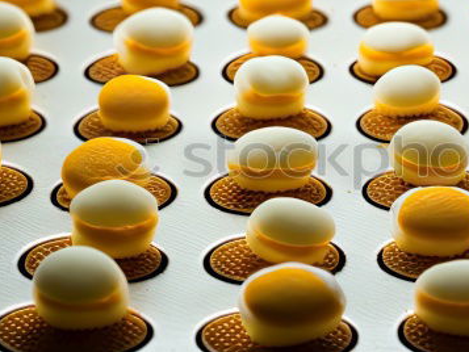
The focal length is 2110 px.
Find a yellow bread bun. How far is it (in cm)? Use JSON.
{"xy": [289, 305], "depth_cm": 82.8}
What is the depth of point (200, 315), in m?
0.858
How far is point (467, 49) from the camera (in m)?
1.082
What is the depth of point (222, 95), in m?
1.036
